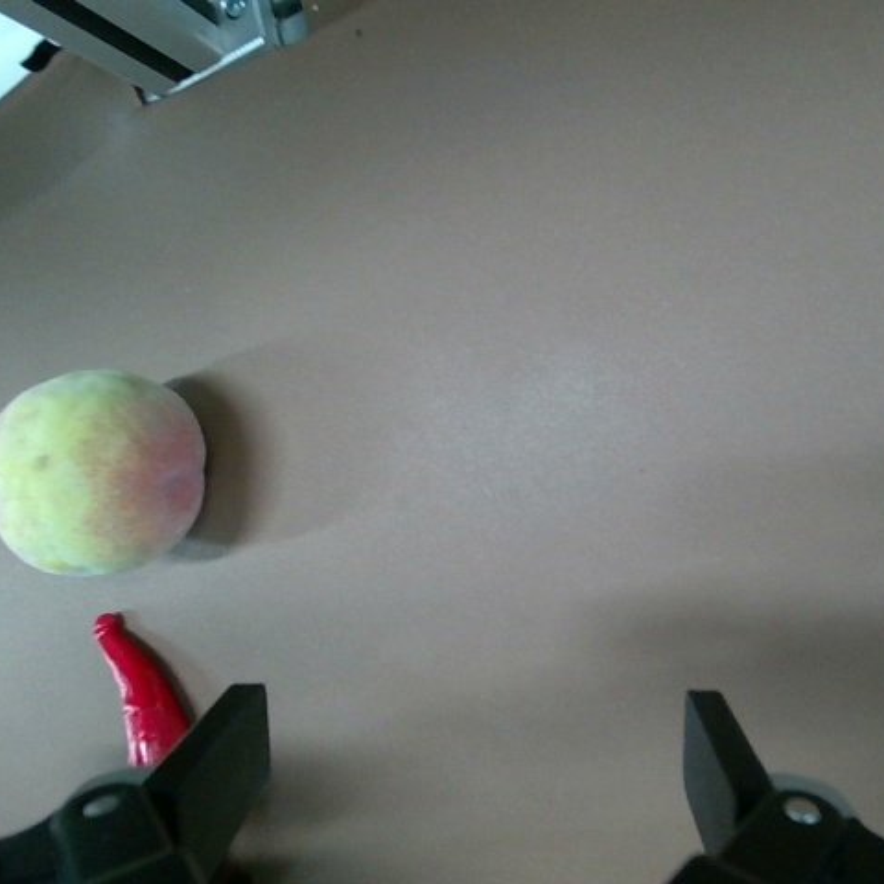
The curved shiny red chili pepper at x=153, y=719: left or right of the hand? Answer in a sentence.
The curved shiny red chili pepper at x=153, y=719 is positioned to the gripper's left.
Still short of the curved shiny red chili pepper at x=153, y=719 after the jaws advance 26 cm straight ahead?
No.
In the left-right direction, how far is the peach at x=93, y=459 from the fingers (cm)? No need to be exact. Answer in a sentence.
Compared with the fingertips, the peach at x=93, y=459 sits off to the side by 14 cm left.
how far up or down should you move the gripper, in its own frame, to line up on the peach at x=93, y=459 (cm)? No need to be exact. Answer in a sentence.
For the arm to point straight at the peach at x=93, y=459, its up/down shift in the tool frame is 4 cm up.
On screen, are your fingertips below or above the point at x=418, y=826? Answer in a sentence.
In the frame, the fingertips are above the point at x=418, y=826.
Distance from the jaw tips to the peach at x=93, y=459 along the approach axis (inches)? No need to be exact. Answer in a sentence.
The axial distance from the jaws to the peach at x=93, y=459 is 4 in.
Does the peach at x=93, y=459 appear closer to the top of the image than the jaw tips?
Yes.
